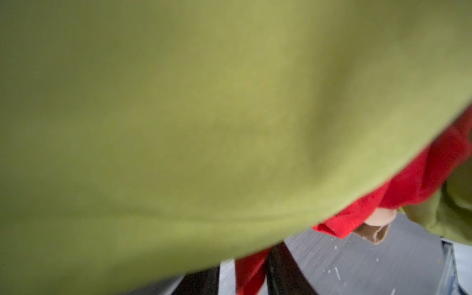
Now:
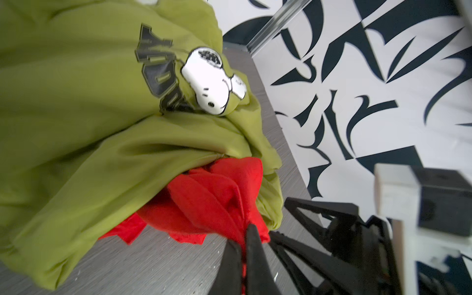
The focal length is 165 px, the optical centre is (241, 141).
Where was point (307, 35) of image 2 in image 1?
out of view
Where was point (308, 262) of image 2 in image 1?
moved
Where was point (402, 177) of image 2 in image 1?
moved
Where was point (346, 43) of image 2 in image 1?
out of view
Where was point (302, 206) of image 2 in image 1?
moved
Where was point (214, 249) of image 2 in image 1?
[330, 241]
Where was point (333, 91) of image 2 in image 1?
out of view
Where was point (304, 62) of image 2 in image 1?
out of view
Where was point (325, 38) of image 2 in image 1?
out of view
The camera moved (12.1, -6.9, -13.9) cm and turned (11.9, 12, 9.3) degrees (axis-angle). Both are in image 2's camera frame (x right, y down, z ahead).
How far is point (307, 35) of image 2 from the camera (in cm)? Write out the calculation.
Match in image 1: out of view, so can't triangulate
Depth by eye ≈ 51.3 cm
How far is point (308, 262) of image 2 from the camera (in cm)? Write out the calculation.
Match in image 1: it moved, so can't triangulate
Depth by eye ≈ 14.3 cm
